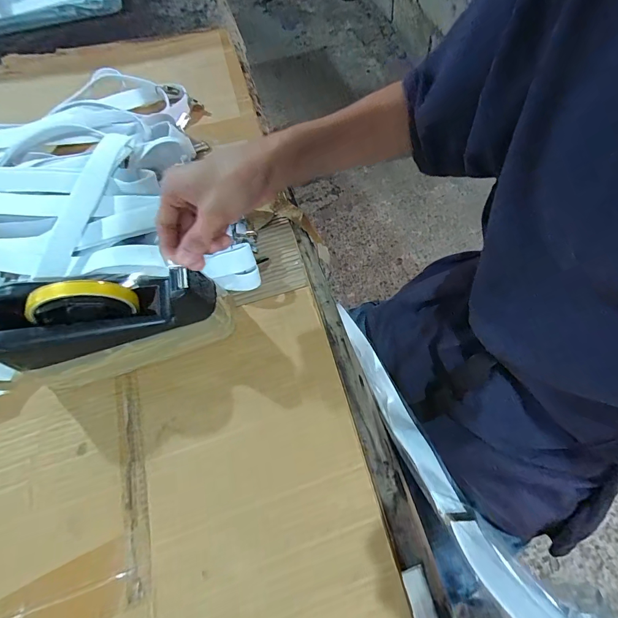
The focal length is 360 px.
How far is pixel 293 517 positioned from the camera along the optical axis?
1.161 feet

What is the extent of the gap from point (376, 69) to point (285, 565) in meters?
2.166

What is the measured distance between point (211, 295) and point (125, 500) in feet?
0.676

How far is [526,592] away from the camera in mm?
236

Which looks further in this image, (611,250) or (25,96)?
(25,96)

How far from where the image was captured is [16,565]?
369mm

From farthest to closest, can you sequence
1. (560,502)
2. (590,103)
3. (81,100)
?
(81,100) > (560,502) > (590,103)

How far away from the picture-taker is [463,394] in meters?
0.382

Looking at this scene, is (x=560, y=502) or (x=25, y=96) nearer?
(x=560, y=502)

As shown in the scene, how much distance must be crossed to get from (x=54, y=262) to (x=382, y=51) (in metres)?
2.049

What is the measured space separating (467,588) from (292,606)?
0.781 feet

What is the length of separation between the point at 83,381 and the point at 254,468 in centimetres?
20.7

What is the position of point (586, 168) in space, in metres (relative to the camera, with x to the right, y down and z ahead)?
(0.164, -0.083, 0.188)

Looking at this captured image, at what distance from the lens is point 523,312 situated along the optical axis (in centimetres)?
29.1

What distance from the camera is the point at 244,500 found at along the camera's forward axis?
1.200 feet

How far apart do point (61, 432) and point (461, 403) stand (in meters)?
0.417

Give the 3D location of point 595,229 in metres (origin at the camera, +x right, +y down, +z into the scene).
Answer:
(0.177, -0.049, 0.199)

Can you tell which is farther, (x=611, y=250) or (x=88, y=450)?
(x=88, y=450)

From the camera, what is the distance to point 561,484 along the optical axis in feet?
1.180

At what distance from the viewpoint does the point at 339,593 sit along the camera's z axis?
1.075ft

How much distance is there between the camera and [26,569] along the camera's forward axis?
366 mm

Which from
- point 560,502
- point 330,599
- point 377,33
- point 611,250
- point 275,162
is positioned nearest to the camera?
point 611,250

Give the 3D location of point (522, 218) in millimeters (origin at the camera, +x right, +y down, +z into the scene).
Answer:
(166, -71, 255)
